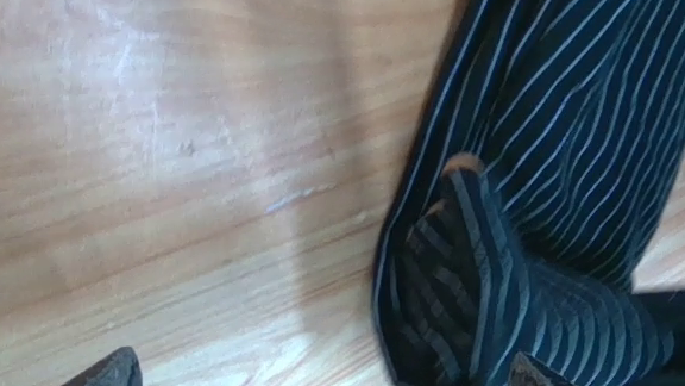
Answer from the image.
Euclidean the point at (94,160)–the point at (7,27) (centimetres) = 3
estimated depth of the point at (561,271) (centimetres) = 18
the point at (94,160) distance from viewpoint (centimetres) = 15
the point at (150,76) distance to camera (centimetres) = 15
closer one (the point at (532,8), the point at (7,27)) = point at (7,27)
